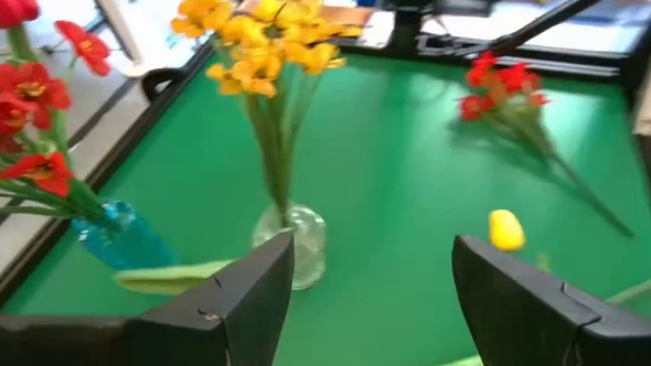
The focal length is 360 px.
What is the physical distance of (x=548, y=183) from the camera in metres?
0.471

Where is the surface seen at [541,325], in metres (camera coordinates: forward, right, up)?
(0.065, 0.040, -0.027)

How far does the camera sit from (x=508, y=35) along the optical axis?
1.885 ft

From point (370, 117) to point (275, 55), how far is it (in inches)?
13.47

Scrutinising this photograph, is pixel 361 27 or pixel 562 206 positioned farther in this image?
pixel 361 27

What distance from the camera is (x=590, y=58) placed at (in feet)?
1.975

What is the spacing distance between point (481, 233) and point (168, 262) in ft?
1.222

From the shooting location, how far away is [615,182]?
466 mm

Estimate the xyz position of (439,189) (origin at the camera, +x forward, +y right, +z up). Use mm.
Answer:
(477, 154, -8)

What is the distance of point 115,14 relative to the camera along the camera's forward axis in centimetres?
199.8

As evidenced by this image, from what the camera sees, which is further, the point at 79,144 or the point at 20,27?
the point at 79,144

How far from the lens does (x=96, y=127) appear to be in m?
1.941

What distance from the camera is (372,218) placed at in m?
0.455

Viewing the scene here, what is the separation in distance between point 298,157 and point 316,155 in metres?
0.026

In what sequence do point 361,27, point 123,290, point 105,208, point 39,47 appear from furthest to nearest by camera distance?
point 39,47 > point 361,27 > point 123,290 > point 105,208

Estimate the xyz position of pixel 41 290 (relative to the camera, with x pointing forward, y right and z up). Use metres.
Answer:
(0.423, -0.336, -0.128)

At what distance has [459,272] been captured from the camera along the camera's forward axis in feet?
0.325

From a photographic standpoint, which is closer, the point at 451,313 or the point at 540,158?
the point at 451,313

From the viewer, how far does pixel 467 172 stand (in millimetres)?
491

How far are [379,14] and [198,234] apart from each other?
567mm

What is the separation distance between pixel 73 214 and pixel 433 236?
1.207 ft

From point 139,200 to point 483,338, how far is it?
50.6 centimetres

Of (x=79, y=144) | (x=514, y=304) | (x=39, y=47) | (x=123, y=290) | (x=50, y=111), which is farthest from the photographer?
(x=39, y=47)
